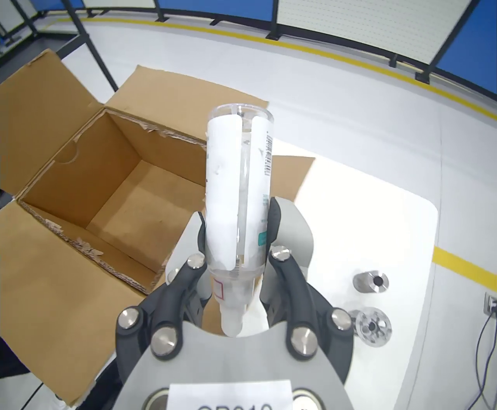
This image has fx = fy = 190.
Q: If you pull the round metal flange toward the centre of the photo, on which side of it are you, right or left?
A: Left
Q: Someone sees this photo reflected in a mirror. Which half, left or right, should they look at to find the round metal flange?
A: Left
